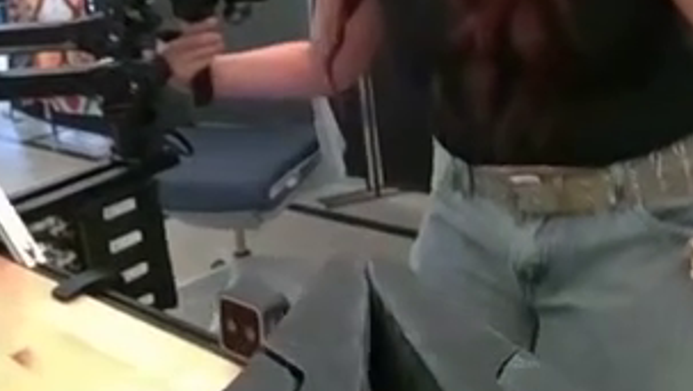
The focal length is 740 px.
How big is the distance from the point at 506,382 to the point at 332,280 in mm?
32

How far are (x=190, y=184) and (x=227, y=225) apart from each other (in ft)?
0.50

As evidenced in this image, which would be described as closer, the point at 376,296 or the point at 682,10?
the point at 376,296

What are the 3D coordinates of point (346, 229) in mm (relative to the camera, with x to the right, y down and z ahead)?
(-7, 127, 2854)

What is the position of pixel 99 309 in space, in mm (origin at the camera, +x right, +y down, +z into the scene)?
(-212, 97, 625)

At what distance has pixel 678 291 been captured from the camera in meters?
0.73

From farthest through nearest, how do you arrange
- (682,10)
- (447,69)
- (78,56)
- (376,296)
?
(78,56)
(447,69)
(682,10)
(376,296)

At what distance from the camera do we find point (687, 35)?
652 mm

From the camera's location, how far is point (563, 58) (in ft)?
2.14

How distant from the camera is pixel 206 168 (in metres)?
2.02

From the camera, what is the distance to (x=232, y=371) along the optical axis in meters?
0.52

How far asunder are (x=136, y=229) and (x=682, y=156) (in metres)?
0.64

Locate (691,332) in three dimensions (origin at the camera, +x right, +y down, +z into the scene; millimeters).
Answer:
(328, 130, 742)

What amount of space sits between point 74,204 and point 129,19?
241 mm

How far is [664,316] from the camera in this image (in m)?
0.73

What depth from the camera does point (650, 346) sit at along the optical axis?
747mm

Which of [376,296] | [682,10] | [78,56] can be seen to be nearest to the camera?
[376,296]

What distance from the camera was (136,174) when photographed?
37.09 inches

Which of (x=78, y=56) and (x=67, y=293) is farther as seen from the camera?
(x=78, y=56)

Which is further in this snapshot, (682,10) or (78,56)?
(78,56)

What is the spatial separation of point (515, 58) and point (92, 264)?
0.56 metres

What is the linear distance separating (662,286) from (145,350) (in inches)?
18.91

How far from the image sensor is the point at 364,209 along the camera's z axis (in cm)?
301.1
